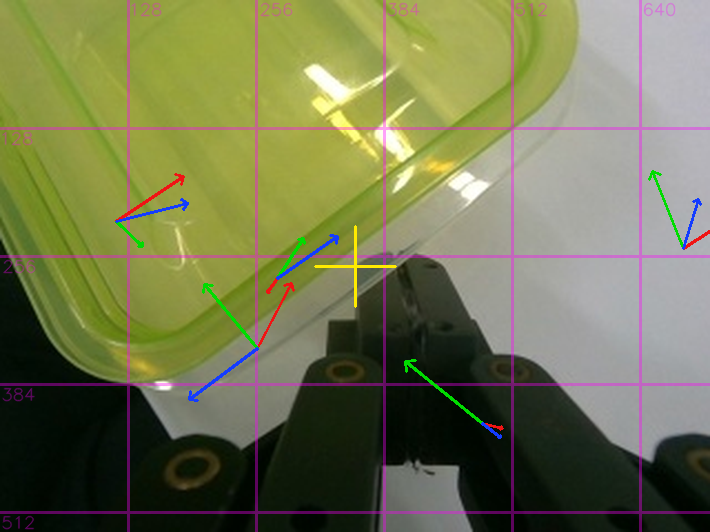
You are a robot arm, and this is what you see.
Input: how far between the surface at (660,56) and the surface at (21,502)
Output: About 31.0cm.
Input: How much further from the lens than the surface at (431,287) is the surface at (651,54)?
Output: About 4.5cm.
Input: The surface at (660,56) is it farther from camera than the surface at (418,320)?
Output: Yes.
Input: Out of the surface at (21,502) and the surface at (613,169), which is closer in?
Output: The surface at (613,169).
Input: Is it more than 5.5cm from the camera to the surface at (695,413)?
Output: Yes.
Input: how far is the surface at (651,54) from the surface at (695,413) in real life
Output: About 9.9cm.
